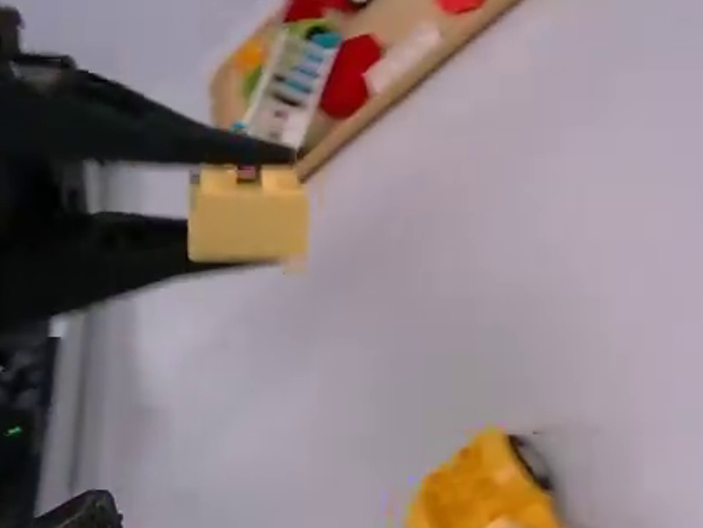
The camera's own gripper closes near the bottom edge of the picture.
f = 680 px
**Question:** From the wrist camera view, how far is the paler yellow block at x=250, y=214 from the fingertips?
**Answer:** 0.119 m.

